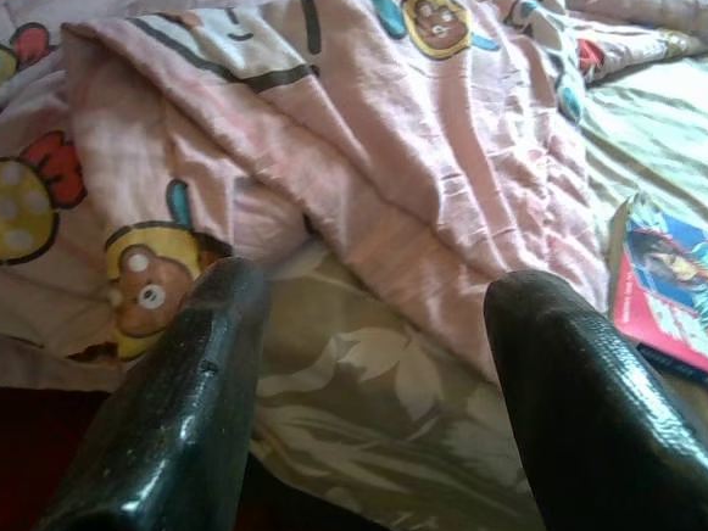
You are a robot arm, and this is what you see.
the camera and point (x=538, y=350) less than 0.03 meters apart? no
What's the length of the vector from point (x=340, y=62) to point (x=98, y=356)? Around 0.253 meters.
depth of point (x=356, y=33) Depth: 0.354 meters.
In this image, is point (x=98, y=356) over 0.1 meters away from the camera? yes
